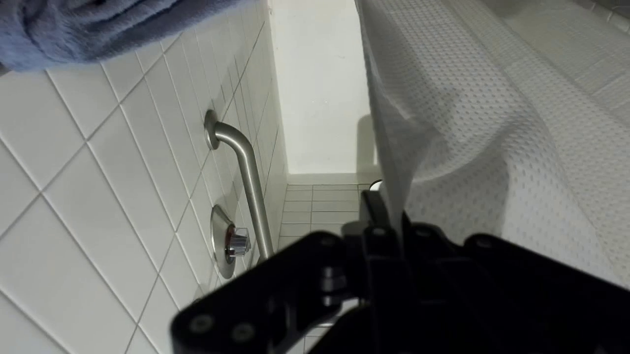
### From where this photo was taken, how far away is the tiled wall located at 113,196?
0.423 metres.

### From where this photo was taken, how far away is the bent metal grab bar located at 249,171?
0.810 metres.

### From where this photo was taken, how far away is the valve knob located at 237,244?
0.805 metres.

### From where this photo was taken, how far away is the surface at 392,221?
0.137 metres.

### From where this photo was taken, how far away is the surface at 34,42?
0.235 metres.

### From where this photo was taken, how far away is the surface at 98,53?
0.256 metres.

